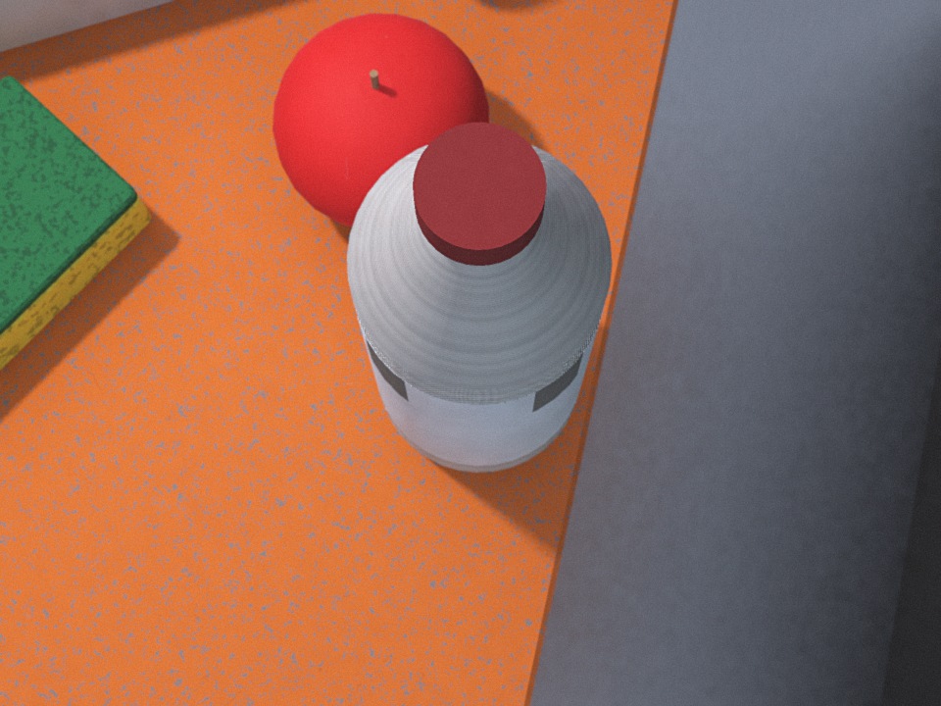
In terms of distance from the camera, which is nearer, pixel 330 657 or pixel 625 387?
pixel 330 657

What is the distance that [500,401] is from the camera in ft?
1.453

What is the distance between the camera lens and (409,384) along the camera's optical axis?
1.465 ft

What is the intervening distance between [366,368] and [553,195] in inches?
6.90

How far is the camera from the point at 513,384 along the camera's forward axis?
426 mm

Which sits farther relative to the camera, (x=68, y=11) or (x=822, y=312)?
(x=822, y=312)

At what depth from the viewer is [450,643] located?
54.9 centimetres

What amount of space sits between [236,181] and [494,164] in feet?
0.746

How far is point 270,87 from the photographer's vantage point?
23.31 inches

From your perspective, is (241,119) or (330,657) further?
(241,119)

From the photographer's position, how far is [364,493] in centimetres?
56.0

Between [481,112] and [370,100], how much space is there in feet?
0.132

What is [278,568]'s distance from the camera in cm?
55.5

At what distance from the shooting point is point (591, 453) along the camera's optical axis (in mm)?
1492

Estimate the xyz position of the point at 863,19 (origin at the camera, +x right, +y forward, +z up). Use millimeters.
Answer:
(372, 1582, 316)

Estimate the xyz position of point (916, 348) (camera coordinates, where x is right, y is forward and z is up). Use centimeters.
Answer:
(40.3, 151.2, 0.4)

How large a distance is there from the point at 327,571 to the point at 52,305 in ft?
0.423

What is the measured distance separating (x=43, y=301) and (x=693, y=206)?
1.053m

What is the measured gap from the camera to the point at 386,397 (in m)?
0.513

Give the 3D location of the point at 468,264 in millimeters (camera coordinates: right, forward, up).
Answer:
(-1, 383, 20)

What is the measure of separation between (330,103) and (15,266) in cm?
11.9

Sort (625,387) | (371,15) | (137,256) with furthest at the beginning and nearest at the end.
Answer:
(625,387)
(137,256)
(371,15)

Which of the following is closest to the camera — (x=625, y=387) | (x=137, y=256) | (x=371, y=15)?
(x=371, y=15)
